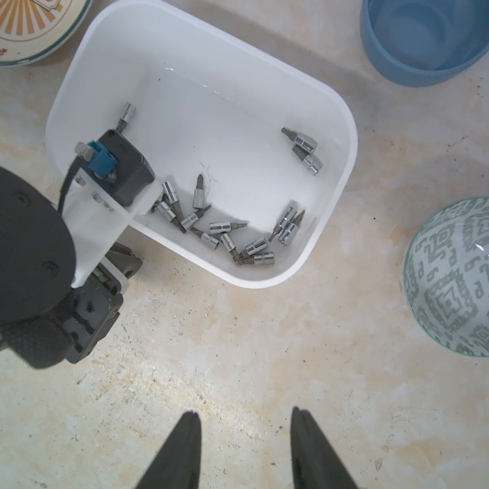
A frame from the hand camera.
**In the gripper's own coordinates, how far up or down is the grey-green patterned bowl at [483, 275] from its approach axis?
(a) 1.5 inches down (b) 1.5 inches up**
(a) 1.5 inches down

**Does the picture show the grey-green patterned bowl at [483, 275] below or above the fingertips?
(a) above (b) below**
(a) above

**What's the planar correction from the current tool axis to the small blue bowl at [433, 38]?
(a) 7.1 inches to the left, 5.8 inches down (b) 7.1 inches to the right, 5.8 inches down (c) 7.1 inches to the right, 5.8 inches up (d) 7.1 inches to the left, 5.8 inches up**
(c) 7.1 inches to the right, 5.8 inches up

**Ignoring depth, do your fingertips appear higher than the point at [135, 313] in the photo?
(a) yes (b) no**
(b) no

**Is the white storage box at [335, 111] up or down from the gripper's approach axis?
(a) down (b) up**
(b) up

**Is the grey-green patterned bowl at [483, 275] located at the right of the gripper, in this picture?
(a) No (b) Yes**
(b) Yes

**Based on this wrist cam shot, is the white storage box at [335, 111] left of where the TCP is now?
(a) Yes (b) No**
(b) No

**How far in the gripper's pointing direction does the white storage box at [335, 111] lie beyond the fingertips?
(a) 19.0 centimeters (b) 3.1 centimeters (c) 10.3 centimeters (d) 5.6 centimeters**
(a) 19.0 centimeters

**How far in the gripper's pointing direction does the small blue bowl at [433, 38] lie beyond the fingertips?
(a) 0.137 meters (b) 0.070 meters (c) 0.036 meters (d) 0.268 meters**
(d) 0.268 meters

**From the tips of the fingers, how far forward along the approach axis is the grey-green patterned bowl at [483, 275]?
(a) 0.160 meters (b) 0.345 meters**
(a) 0.160 meters

